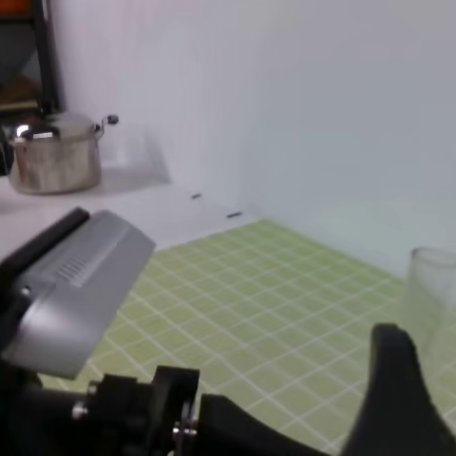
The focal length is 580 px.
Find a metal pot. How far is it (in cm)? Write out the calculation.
Position in the image: (57, 161)
Opposite edges: (63, 113), (63, 192)
Size in pixels = 192 - 113 = 79 px
Physical size: about 18.4 cm
Depth = focal length * physical size / size in pixels = 580 * 18.4 / 79 = 135.1 cm
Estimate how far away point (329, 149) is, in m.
0.955
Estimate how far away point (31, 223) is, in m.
1.090
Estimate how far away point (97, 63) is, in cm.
147.4
